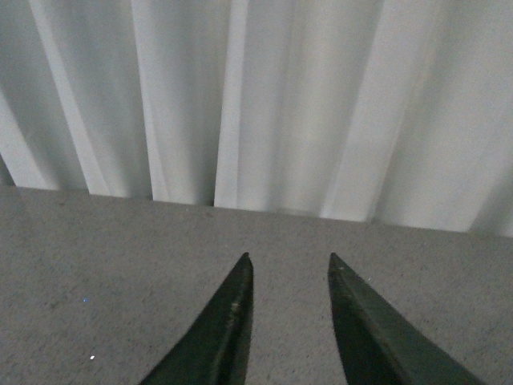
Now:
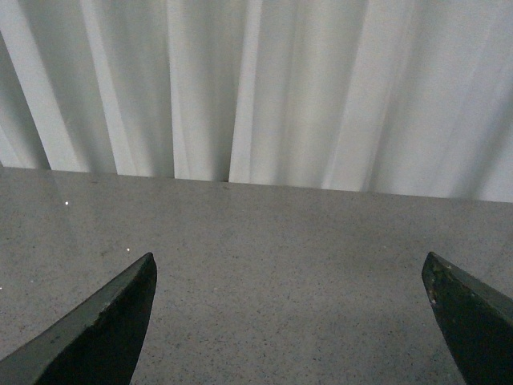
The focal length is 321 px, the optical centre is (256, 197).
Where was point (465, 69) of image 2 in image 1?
[500, 87]
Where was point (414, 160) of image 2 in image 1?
[430, 190]
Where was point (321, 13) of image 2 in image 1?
[322, 15]
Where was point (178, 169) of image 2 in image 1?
[156, 191]
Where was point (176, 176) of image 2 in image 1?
[155, 198]
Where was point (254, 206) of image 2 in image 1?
[240, 240]
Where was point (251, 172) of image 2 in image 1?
[239, 197]
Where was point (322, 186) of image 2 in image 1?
[321, 214]
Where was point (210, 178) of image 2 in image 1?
[193, 201]
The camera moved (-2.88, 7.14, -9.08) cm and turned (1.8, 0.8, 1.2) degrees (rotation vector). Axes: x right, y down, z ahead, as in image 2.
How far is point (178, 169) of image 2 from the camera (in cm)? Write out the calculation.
Same point in image 1: (156, 191)
Lens distortion: small
Corrected for the turn = (156, 191) rotated by (-1.8, -0.8, -1.2) degrees = (151, 203)
Shift in y = 203 - 169 = 34 px
Pixels from centre = 203 - 197 = 6 px
Depth = (focal length * move down - pixels from centre * move ahead) / shift = (321 * 7.14 - 6 * (-9.08)) / 34 = (2291.94 - (-54.48)) / 34 = 2346.42 / 34 = 69.0 cm
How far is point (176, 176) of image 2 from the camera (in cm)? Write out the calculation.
Same point in image 1: (155, 198)
Lens distortion: small
Corrected for the turn = (155, 198) rotated by (-1.8, -0.8, -1.2) degrees = (150, 210)
Shift in y = 210 - 176 = 34 px
Pixels from centre = 210 - 197 = 13 px
Depth = (focal length * move down - pixels from centre * move ahead) / shift = (321 * 7.14 - 13 * (-9.08)) / 34 = (2291.94 - (-118.04)) / 34 = 2409.98 / 34 = 70.9 cm
